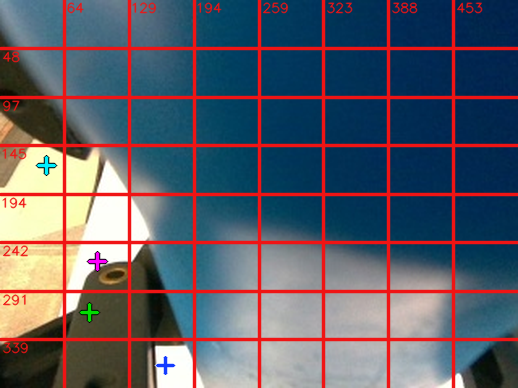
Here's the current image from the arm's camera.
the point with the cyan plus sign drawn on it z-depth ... 1217 millimeters.
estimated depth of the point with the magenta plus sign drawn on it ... 232 millimeters.
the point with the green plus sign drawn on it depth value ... 66 millimeters.
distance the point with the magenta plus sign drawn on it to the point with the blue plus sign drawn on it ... 85 millimeters.
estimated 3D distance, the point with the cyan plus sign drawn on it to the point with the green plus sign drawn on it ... 1358 millimeters.
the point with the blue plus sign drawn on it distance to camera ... 191 millimeters.
